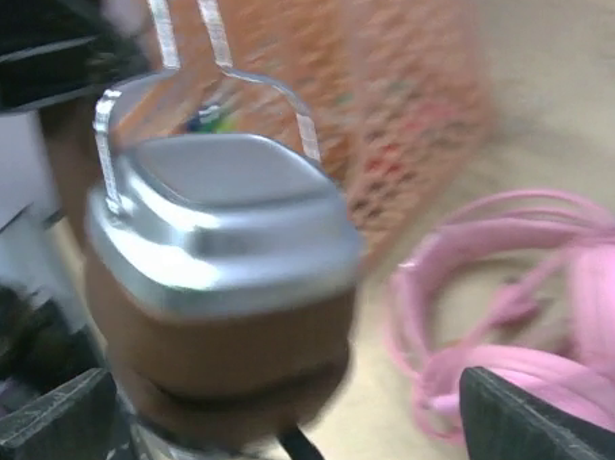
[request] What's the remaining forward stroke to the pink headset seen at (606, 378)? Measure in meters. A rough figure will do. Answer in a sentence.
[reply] The fingertips would draw even with the pink headset seen at (606, 378) after a forward move of 0.09 meters.
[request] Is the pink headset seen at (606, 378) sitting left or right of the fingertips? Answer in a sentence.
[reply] In the photo, the pink headset seen at (606, 378) is found to the right of the gripper.
